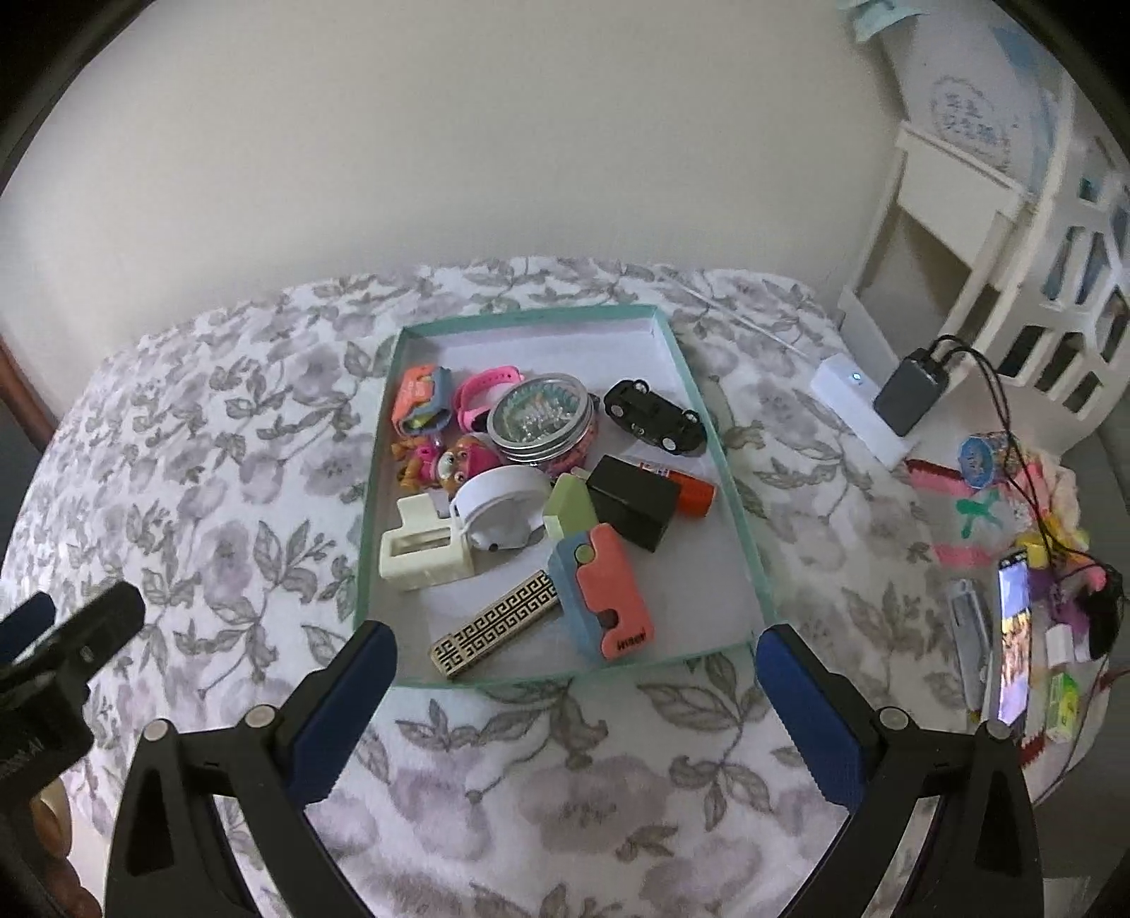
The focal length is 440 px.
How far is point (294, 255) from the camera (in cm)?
43.6
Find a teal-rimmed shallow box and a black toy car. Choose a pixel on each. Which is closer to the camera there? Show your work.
Teal-rimmed shallow box: at (704, 587), depth ≈ 25.6 cm
Black toy car: at (657, 422), depth ≈ 29.5 cm
Compare the depths: 25.6 < 29.5
Closer: teal-rimmed shallow box
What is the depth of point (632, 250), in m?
0.469
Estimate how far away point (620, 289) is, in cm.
42.5
